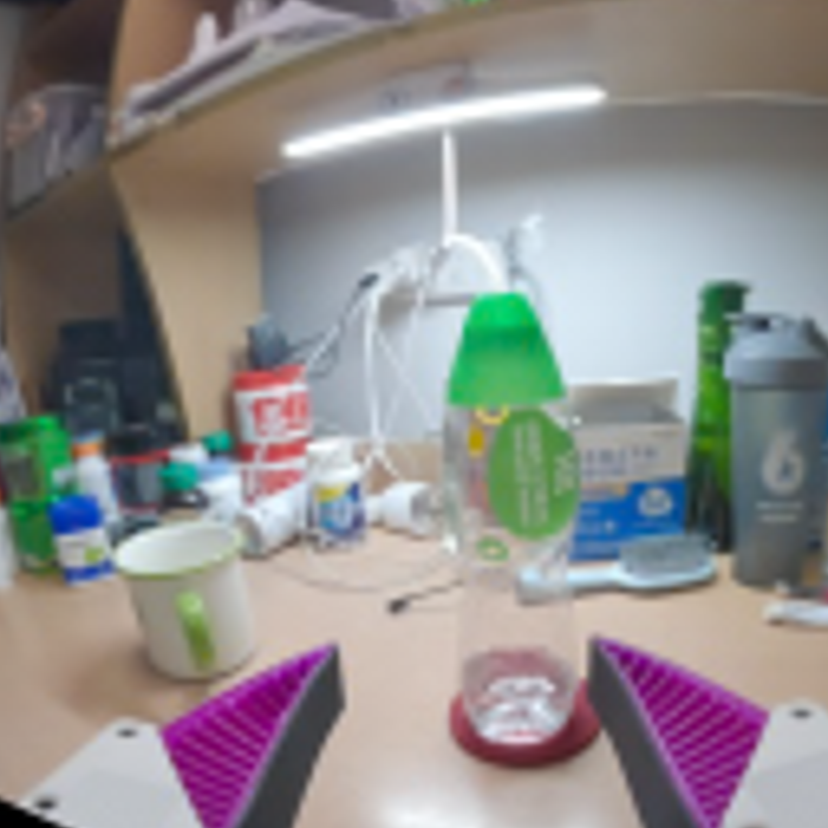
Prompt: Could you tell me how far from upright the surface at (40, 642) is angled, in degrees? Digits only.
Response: 90

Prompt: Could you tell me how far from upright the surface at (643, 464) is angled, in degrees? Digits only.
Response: 1

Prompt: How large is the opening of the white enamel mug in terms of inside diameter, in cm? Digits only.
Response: 9.1

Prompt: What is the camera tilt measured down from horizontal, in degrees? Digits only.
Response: 9

